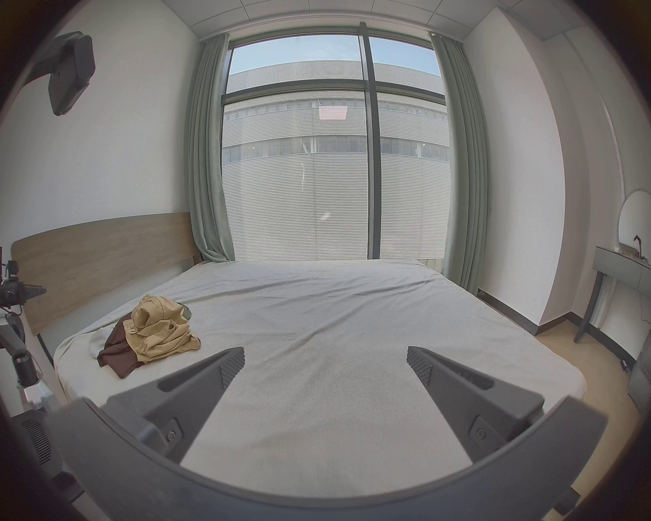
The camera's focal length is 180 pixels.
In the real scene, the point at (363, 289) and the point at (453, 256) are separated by 108.6 cm, point to point.
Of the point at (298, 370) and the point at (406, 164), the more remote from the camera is the point at (406, 164).
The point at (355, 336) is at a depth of 54.0 cm.
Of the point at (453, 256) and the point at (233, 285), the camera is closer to the point at (233, 285).
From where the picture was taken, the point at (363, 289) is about 88.6 cm away.
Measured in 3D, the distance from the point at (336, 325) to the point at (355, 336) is 8.5 cm.
